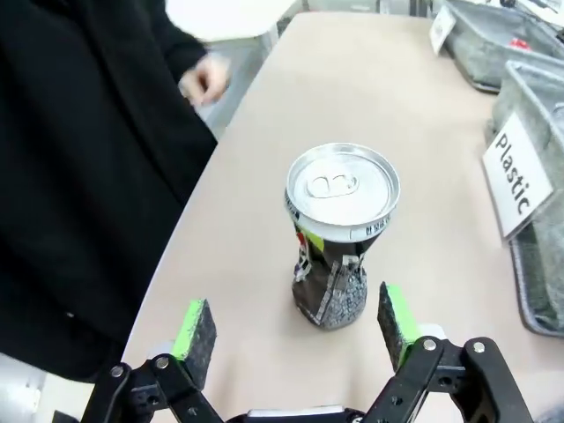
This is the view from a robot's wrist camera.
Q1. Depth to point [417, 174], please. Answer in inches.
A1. About 12.3 in

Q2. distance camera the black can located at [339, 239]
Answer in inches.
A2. About 5.3 in

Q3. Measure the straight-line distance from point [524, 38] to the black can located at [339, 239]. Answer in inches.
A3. About 28.6 in

